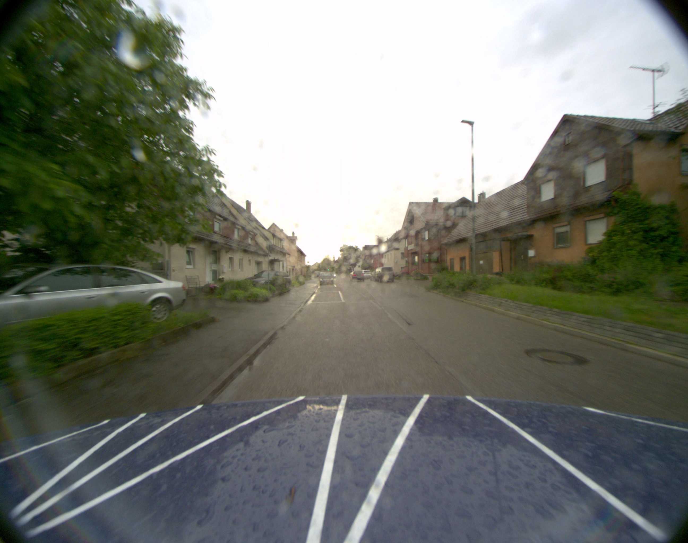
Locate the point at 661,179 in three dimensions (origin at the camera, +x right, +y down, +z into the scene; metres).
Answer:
(12.84, -3.86, 9.82)

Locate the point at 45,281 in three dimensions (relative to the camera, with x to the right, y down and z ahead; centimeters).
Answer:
(-504, 12, 406)

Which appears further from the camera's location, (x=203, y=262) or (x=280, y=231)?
(x=280, y=231)

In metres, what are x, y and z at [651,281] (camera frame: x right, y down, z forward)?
(10.46, 0.26, 8.27)

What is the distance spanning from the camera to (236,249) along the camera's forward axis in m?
16.3

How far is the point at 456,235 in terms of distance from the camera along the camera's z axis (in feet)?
77.5

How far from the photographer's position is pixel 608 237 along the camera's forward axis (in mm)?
10296

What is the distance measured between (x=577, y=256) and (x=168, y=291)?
1686 centimetres

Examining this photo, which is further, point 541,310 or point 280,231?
point 280,231

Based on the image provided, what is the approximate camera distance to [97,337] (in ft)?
12.0

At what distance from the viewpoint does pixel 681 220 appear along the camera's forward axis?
977 centimetres

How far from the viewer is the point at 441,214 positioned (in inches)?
1224

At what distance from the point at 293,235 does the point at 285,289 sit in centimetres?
4092

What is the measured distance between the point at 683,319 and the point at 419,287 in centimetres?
1459

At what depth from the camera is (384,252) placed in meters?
52.8

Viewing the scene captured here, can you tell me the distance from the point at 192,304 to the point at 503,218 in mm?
19890

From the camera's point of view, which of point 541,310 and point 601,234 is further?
point 601,234

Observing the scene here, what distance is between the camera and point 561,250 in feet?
41.5

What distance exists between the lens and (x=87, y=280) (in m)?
4.66

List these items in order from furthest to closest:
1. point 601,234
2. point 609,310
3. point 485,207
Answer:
point 485,207 > point 601,234 > point 609,310

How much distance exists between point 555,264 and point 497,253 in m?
4.68

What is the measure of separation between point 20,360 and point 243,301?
825 centimetres

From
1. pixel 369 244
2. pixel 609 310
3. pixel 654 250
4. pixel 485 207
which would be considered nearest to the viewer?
pixel 609 310
